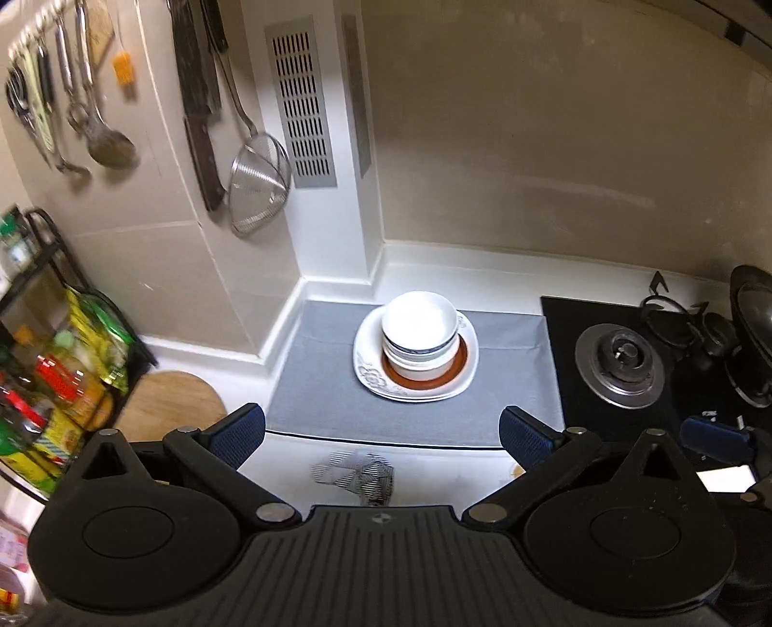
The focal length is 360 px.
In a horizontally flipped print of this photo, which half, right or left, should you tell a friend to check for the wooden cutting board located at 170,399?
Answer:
right
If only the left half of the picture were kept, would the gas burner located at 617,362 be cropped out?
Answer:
yes
